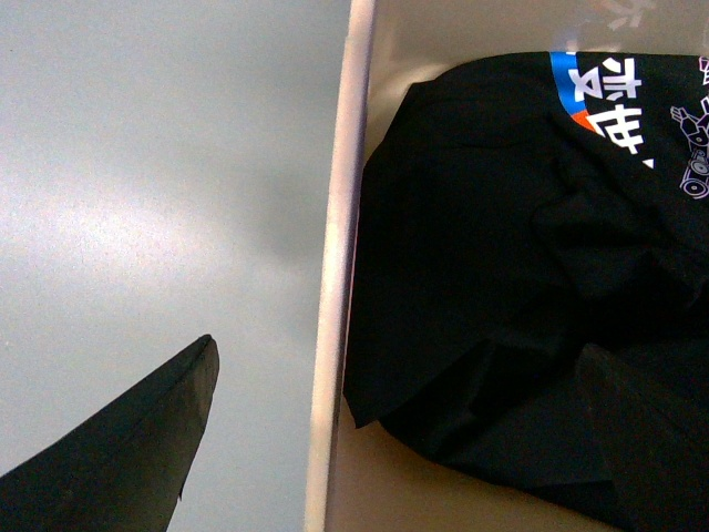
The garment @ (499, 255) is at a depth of 23 cm.
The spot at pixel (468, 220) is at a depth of 22 cm.
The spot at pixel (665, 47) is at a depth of 21 cm.
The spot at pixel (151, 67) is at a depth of 26 cm.
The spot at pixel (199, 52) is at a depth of 26 cm.
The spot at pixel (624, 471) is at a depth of 9 cm.
